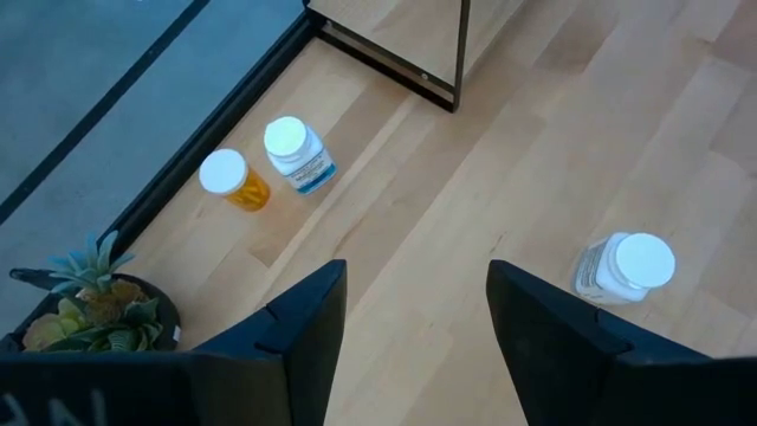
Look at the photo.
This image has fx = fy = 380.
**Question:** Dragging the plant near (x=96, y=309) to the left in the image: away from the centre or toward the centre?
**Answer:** away from the centre

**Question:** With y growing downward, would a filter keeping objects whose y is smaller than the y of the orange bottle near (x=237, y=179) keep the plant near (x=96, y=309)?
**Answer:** no

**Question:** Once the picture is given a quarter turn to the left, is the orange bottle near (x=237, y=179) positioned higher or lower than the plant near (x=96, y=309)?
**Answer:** higher

